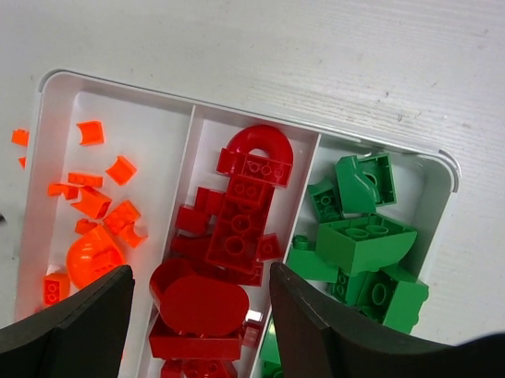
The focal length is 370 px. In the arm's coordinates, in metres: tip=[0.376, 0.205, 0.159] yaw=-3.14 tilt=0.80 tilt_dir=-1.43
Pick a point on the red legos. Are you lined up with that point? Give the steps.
Red legos: pixel (235, 226)
Going straight down, the gripper lands at: (225, 242)
Gap right in the picture ~ 0.006 m
Gap up in the picture ~ 0.009 m
Picture right, in the arm's axes = (cos(yaw), sin(yaw)) = (cos(-3.14), sin(-3.14)) = (-1.000, -0.002)
Picture up, in the arm's axes = (-sin(yaw), cos(yaw)) = (0.002, -1.000)
Move = gap right * picture right + gap up * picture up = 0.006 * (-1.000, -0.002) + 0.009 * (0.002, -1.000) = (-0.006, -0.009) m
New position = tip + move = (0.376, 0.205) + (-0.006, -0.009) = (0.370, 0.196) m
Distance to move = sqrt((-0.006)**2 + (-0.009)**2) = 0.011 m
Lined up (within 0.02 m)? 0.011 < 0.02, so yes
